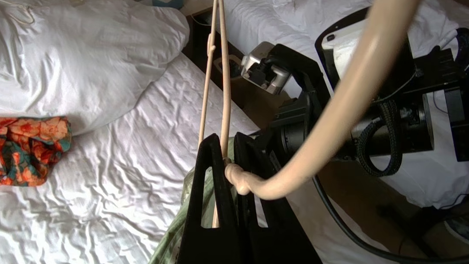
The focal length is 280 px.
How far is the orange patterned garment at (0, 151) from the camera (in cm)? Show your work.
Physical size ~ 22.1 cm
Edges: (0, 117), (0, 185)
Apparent size = 185 - 117 = 68 px
Depth = focal length * physical size / apparent size = 280 * 22.1 / 68 = 91.0 cm
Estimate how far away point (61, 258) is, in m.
0.795
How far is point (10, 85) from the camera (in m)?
0.882
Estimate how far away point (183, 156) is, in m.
0.984
